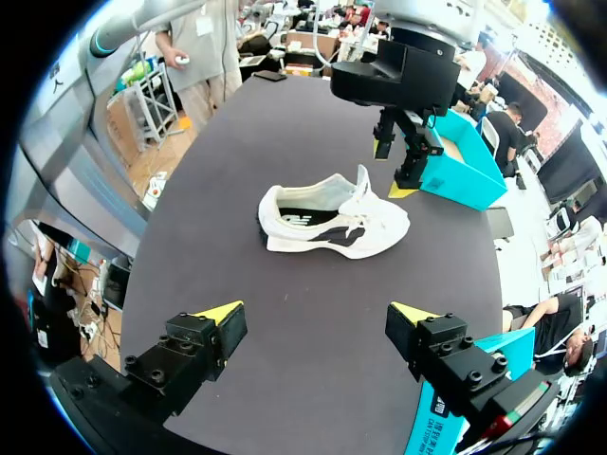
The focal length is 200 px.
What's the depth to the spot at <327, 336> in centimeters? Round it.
Roughly 31 cm from the viewpoint.
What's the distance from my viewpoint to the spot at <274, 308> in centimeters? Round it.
It's roughly 32 cm from the lens.
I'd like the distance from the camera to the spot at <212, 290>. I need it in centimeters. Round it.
The camera is 31 cm from the spot at <212, 290>.
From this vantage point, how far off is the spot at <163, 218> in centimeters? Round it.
35 cm, roughly.
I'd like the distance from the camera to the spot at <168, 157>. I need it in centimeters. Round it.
131 cm from the camera.
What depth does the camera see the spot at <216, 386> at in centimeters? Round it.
The camera is 24 cm from the spot at <216, 386>.
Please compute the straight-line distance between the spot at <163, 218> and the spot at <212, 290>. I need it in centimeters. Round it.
It's about 21 cm.
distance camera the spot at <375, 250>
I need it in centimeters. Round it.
I'd say 37 cm.
